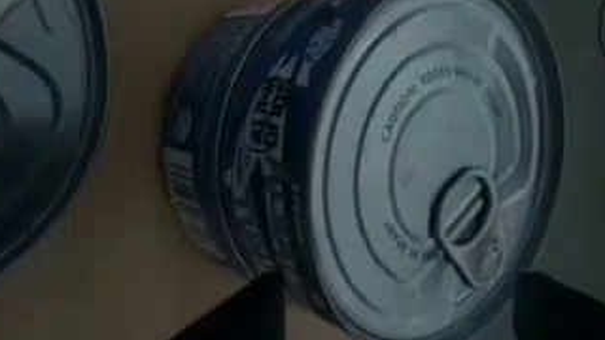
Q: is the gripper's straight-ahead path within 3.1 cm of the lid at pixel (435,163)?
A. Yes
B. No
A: A
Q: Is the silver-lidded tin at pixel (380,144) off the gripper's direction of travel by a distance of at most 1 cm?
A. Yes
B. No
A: B
